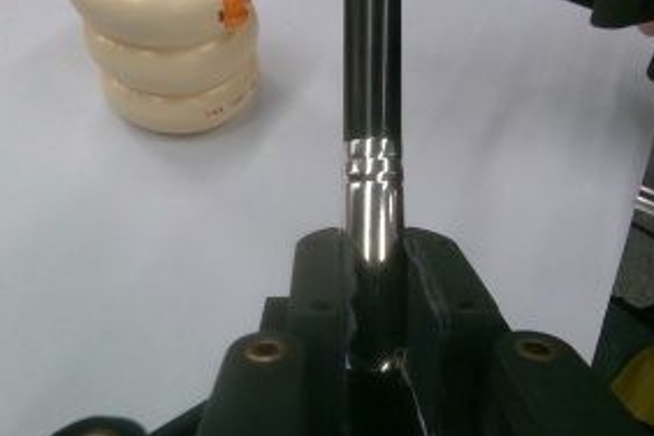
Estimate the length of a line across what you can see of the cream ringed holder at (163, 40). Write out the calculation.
True size: about 9.4 cm
Opposite edges: (89, 47), (256, 47)
Apparent size = 256 - 89 = 167 px
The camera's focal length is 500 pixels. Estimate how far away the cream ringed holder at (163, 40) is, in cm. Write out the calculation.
Distance = focal length * true size / apparent size = 500 * 9.4 / 167 = 28.1 cm
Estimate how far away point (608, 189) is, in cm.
33.2
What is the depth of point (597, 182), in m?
0.34
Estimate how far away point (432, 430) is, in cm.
8.3
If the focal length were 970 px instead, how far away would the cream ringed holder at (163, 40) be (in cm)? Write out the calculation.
Distance = focal length * true size / apparent size = 970 * 9.4 / 167 = 54.6 cm
